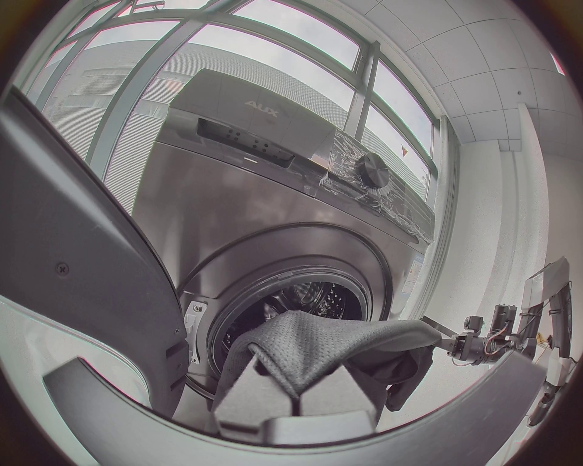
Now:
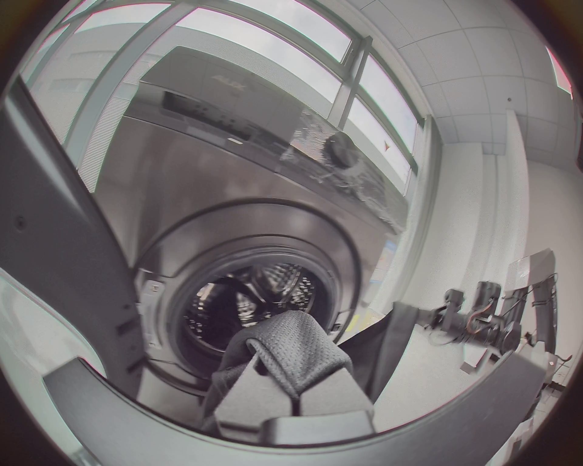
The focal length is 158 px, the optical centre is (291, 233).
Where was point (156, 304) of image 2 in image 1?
[199, 323]
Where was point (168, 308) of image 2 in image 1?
[208, 327]
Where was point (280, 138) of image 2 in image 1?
[315, 163]
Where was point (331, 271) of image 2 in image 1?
[363, 287]
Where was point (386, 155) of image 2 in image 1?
[404, 160]
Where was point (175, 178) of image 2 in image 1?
[218, 206]
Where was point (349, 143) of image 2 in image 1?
[379, 163]
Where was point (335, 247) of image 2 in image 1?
[367, 263]
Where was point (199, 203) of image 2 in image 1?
[242, 229]
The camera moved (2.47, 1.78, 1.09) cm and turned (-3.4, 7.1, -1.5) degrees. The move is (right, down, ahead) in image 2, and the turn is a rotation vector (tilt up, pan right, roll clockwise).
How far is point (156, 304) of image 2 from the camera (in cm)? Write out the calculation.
In image 1: (199, 323)
Lens distortion: too large to triangulate
Estimated depth ≈ 16.5 cm
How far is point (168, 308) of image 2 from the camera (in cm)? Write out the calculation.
In image 1: (208, 327)
Lens distortion: too large to triangulate
Estimated depth ≈ 17.3 cm
